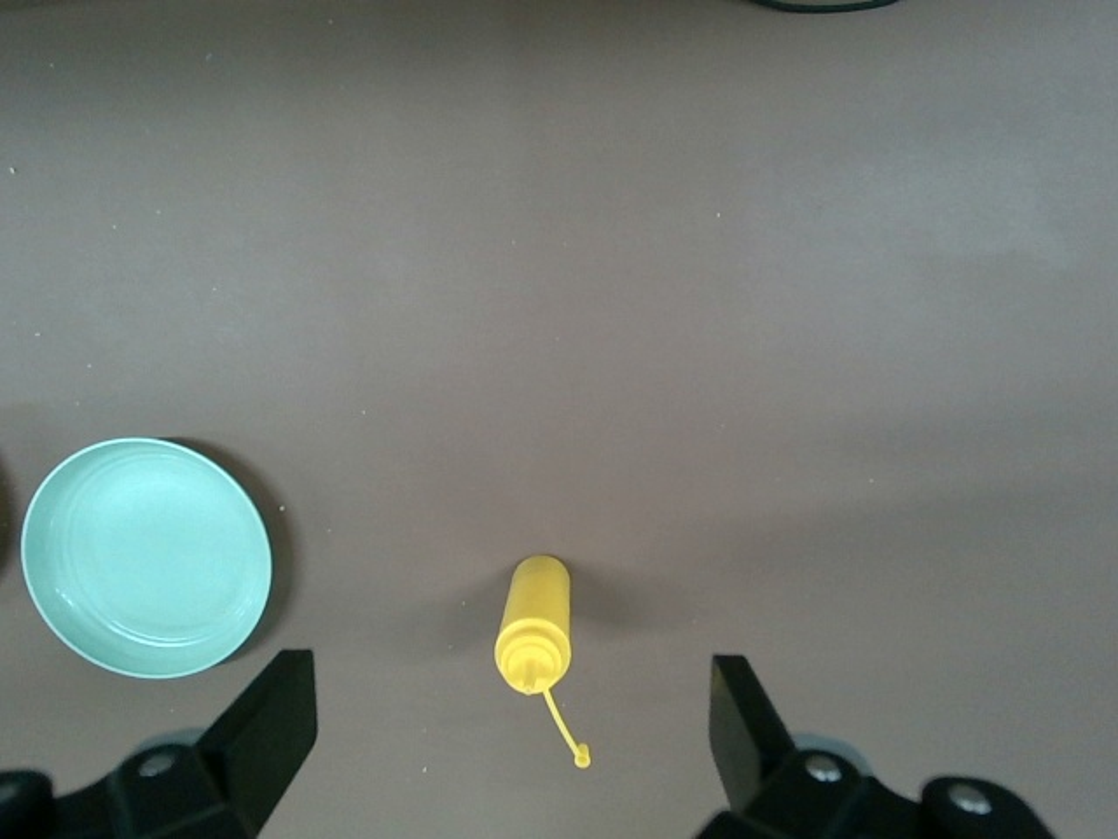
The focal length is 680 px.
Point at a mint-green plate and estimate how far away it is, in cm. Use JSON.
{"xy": [145, 542], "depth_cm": 55.2}
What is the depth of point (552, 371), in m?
0.54
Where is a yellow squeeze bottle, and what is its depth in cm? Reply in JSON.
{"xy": [533, 638], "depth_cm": 41.4}
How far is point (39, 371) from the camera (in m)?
0.54
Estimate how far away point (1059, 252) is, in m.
0.52
